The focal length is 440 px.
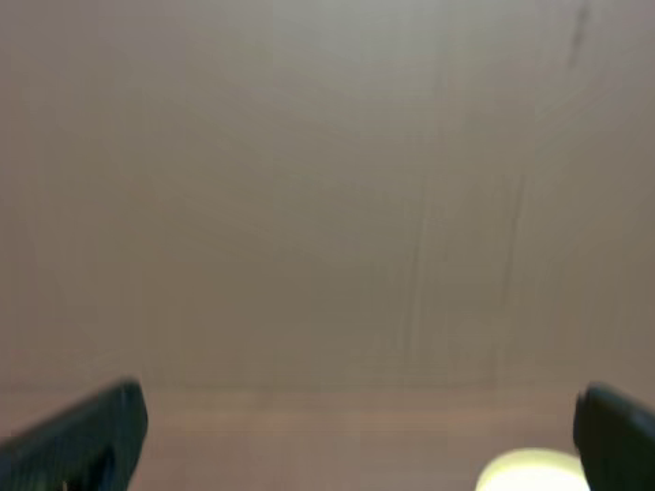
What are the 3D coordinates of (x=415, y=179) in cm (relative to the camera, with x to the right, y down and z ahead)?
(12.2, -9.1, 60.3)

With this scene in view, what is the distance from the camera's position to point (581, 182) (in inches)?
23.86

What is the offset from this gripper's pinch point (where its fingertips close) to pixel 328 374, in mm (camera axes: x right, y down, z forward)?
(-4, 161, 578)

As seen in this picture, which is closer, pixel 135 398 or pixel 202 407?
pixel 135 398

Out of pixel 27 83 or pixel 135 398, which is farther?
pixel 27 83

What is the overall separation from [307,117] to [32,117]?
0.339 metres

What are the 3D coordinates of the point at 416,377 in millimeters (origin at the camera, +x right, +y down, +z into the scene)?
(139, 204, 678)

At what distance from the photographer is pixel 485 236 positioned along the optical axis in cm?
62.6

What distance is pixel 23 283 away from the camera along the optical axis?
24.63 inches

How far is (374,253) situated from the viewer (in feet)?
2.062

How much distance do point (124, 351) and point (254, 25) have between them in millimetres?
477

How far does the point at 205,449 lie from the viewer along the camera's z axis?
55.2cm

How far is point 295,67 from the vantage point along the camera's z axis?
563mm

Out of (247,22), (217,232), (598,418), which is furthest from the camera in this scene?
(217,232)

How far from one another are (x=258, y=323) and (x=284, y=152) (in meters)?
0.247

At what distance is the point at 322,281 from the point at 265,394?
191mm

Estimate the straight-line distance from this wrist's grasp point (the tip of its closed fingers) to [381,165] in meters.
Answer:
0.527

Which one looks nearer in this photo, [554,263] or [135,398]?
[135,398]

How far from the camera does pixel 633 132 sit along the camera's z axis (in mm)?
588

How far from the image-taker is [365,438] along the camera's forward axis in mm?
572

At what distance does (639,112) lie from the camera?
580mm

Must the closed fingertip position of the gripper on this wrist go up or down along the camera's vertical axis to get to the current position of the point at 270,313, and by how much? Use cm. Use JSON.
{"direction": "down", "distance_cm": 6.3}

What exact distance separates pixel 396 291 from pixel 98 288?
0.413 meters

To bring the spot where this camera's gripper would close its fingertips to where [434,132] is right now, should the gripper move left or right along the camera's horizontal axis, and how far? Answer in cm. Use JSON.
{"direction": "right", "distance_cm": 13.8}

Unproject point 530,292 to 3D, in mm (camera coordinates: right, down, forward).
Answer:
(307, 71, 648)

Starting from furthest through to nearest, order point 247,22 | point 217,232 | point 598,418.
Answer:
point 217,232 > point 247,22 > point 598,418

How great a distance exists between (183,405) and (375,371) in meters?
0.279
